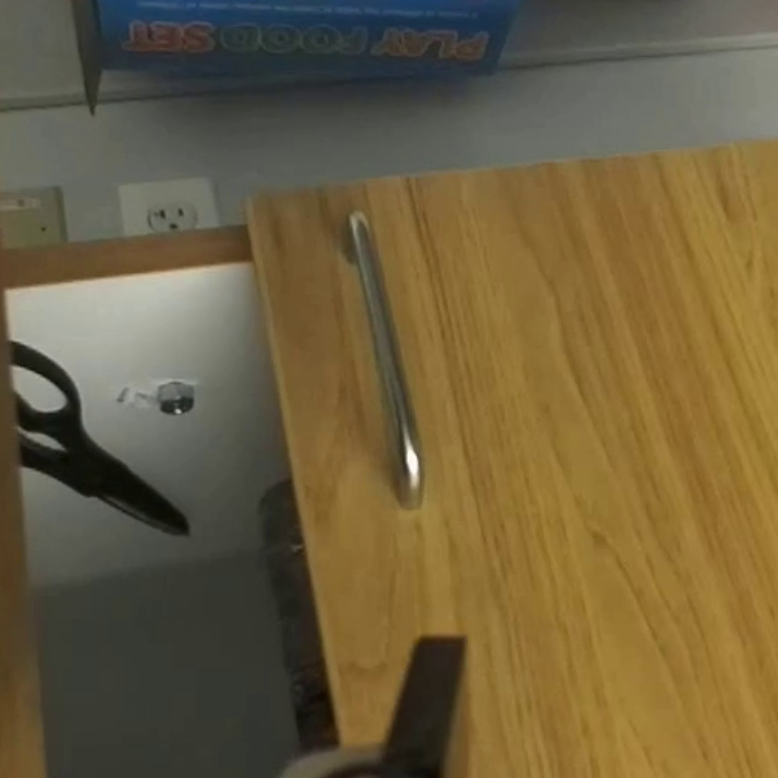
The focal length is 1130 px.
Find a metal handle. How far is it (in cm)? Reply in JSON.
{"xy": [408, 457], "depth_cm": 35.9}
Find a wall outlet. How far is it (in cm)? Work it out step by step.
Location: (167, 206)
Endpoints: (122, 211), (214, 202)
Apparent size = sqrt((214 - 122)^2 + (211 - 202)^2) = 92 px
Real size: about 6.6 cm
Depth = focal length * real size / apparent size = 1130 * 6.6 / 92 = 81.1 cm
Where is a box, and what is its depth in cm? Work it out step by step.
Location: (264, 28)
Endpoints: (90, 40), (505, 40)
Apparent size = 505 - 90 = 415 px
Real size: about 28.1 cm
Depth = focal length * real size / apparent size = 1130 * 28.1 / 415 = 76.5 cm
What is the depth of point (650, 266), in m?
0.432
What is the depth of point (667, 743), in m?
0.359
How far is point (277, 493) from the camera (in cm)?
61.4
